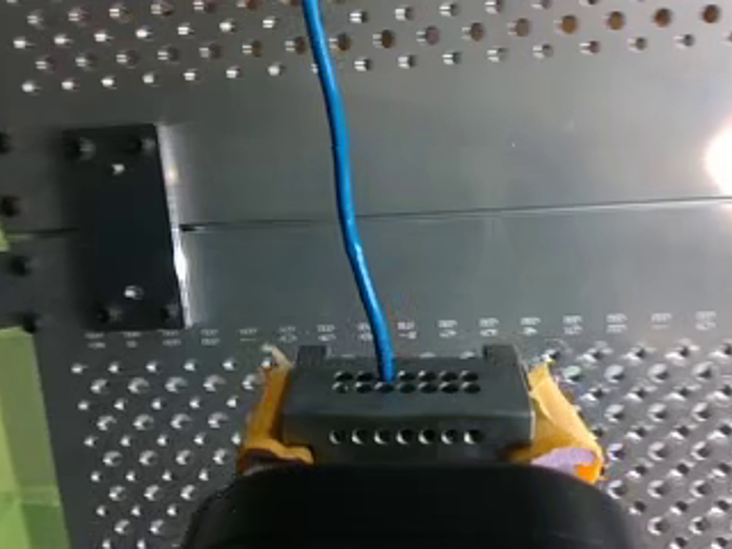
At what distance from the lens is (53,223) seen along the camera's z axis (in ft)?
1.14

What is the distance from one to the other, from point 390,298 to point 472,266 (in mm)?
43

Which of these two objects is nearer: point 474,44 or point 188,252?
point 474,44

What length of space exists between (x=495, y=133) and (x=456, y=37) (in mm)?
45

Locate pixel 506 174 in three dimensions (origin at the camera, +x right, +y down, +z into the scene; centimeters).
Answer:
(6.5, -4.6, 31.6)

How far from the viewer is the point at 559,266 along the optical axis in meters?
0.32

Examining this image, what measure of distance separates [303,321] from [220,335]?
4.3 centimetres

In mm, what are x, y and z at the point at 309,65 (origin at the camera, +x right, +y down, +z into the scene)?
(-25, -95, 318)

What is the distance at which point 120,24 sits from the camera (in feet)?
1.07

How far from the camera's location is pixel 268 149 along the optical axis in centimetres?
32.8

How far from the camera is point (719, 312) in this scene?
1.034 ft

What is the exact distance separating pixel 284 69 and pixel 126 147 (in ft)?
0.27

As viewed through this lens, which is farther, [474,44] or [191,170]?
[191,170]

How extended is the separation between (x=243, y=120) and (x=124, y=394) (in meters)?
0.15

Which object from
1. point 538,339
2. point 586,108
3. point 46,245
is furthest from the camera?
point 46,245

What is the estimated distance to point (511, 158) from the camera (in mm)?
315

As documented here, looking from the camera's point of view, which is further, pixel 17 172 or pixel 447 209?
pixel 17 172

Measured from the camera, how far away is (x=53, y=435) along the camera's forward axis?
1.216ft

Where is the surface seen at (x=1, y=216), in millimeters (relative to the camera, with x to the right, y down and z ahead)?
(-180, -29, 350)

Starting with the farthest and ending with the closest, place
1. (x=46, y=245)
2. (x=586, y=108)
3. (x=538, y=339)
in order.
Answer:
(x=46, y=245), (x=538, y=339), (x=586, y=108)

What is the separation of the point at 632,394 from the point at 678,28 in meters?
0.17

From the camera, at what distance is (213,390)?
0.36 metres

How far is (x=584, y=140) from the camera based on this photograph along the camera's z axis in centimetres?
30.9
